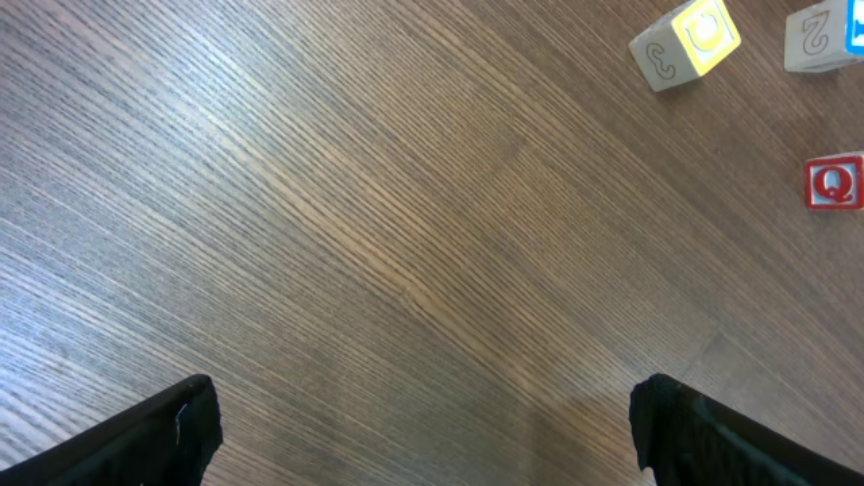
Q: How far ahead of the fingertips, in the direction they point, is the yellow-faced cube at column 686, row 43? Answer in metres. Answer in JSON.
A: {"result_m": 0.150}
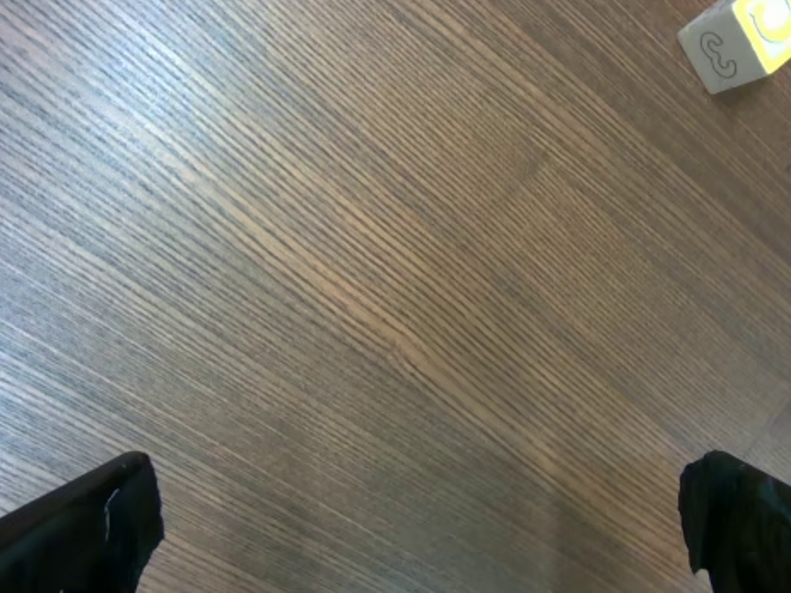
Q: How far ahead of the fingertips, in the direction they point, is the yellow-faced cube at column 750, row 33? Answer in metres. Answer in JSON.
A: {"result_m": 0.152}
